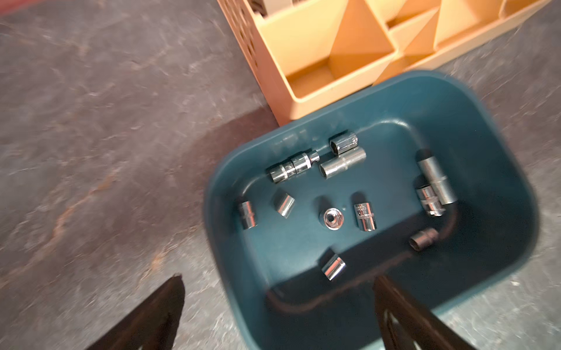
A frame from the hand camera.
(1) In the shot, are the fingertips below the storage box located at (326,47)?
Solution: Yes.
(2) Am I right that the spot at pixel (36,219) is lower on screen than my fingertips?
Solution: No.
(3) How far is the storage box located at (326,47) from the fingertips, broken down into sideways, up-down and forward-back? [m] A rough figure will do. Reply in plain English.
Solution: Measured from the fingertips in the gripper frame, the storage box located at (326,47) lies 0.05 m right, 0.11 m up and 0.18 m forward.
